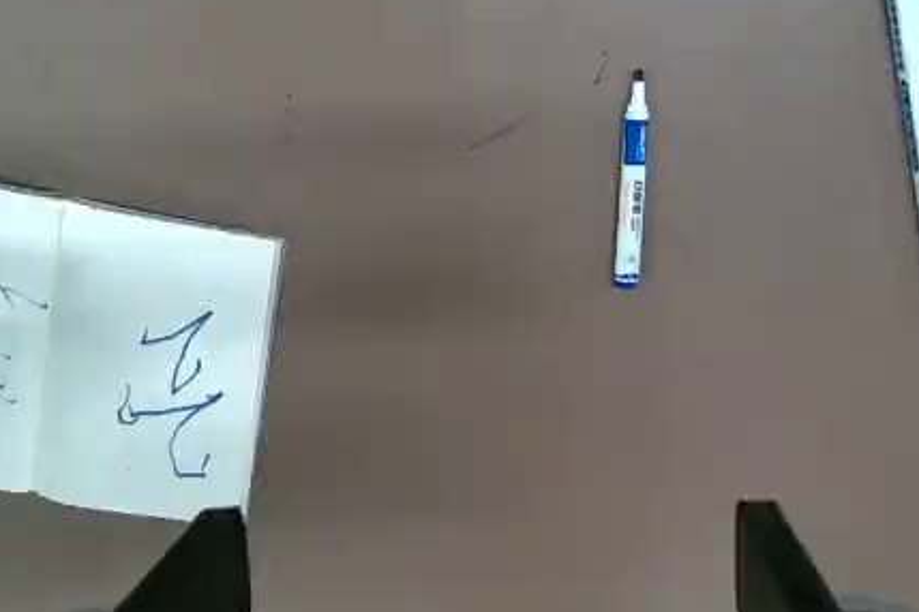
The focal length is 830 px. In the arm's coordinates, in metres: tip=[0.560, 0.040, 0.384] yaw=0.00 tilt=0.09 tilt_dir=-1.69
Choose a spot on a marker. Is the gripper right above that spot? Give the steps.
Marker: at (633, 182)
Spot straight below the gripper: (539, 182)
Error right in the image: about 0.058 m
Error up in the image: about 0.001 m
Image right, in the arm's axes = (cos(yaw), sin(yaw)) = (cos(0.00), sin(0.00)) = (1.000, 0.000)
Image up, in the arm's axes = (-sin(yaw), cos(yaw)) = (0.000, 1.000)
Move = error right * image right + error up * image up = 0.058 * (1.000, 0.000) + 0.001 * (0.000, 1.000) = (0.058, 0.001) m
Goal = tip + move = (0.560, 0.040) + (0.058, 0.001) = (0.618, 0.041) m
Distance to move = sqrt(0.058^2 + 0.001^2) = 0.058 m
Lined up (within 0.02 m)? 0.058 >= 0.02, so no
